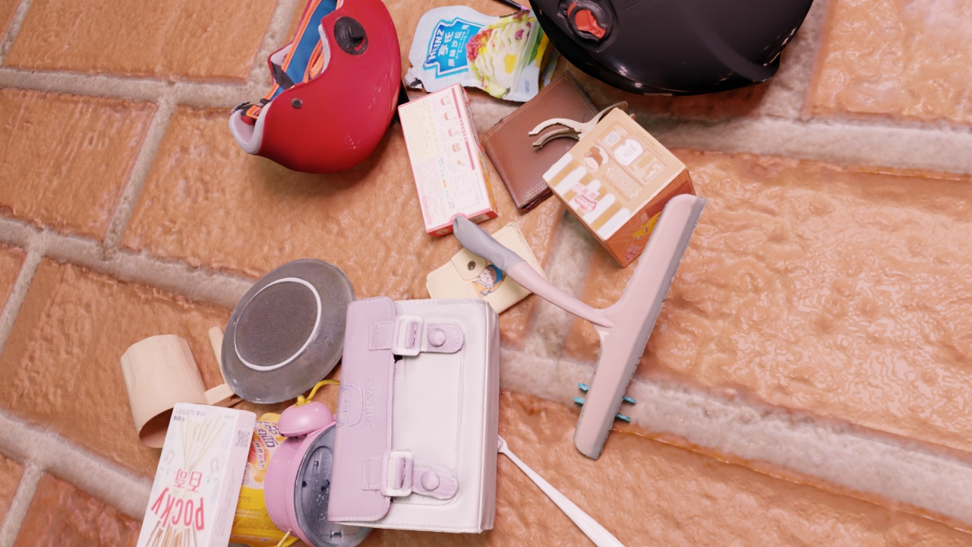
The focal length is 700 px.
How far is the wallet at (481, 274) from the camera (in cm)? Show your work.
Opposite edges: (430, 298), (528, 243)
Actual size ~ 11.4 cm
Size in pixels = sqrt((528 - 430)**2 + (298 - 243)**2) = 112 px
Distance from the camera = focal length * actual size / size in pixels = 700 * 11.4 / 112 = 71.2 cm
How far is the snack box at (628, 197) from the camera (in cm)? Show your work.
Opposite edges: (553, 163), (641, 253)
Actual size ~ 11.6 cm
Size in pixels = sqrt((641 - 553)**2 + (253 - 163)**2) = 126 px
Distance from the camera = focal length * actual size / size in pixels = 700 * 11.6 / 126 = 64.4 cm
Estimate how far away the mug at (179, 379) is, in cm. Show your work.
Opposite edges: (134, 343), (162, 447)
Actual size ~ 12.4 cm
Size in pixels = sqrt((162 - 134)**2 + (447 - 343)**2) = 108 px
Distance from the camera = focal length * actual size / size in pixels = 700 * 12.4 / 108 = 80.4 cm
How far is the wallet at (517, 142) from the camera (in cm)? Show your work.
Opposite edges: (499, 177), (593, 103)
Actual size ~ 12.3 cm
Size in pixels = sqrt((593 - 499)**2 + (177 - 103)**2) = 120 px
Distance from the camera = focal length * actual size / size in pixels = 700 * 12.3 / 120 = 71.8 cm
